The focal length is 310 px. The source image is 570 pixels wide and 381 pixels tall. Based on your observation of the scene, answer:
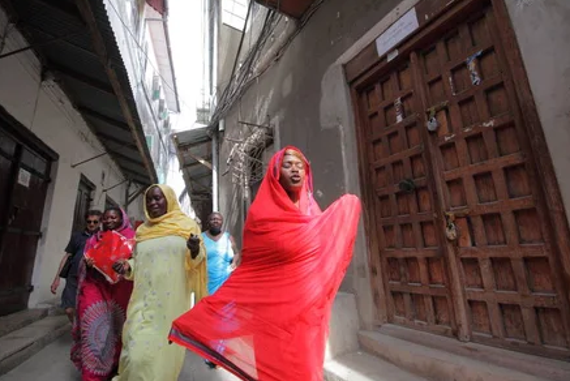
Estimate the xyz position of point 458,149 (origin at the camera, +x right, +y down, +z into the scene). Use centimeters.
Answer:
(126, -31, 237)

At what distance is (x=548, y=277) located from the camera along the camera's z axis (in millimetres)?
1920

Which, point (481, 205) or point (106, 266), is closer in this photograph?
point (481, 205)

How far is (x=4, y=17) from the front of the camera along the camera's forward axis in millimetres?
3615

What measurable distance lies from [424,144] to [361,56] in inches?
48.1

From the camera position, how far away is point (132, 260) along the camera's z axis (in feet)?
8.38

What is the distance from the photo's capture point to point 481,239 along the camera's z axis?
222cm

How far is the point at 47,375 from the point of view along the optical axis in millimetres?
2944

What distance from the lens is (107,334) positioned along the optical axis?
2.59 meters

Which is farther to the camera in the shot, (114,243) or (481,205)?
(114,243)

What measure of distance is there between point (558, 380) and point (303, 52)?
3.96m

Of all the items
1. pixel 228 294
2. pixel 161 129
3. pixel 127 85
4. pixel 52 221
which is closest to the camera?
pixel 228 294

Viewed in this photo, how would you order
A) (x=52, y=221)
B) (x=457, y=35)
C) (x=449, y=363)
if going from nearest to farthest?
(x=449, y=363) < (x=457, y=35) < (x=52, y=221)

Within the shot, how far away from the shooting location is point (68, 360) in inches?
132

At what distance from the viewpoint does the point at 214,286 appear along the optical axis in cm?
402

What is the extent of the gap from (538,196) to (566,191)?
21cm

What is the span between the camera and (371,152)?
3.16 metres

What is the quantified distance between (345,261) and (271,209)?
47cm

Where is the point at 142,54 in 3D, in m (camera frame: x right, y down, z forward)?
(-3.36, -3.21, 7.10)

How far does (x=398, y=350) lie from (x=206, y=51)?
11.9 m

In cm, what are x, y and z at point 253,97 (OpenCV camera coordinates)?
(-63, -182, 602)

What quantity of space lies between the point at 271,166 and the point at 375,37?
1.98 meters
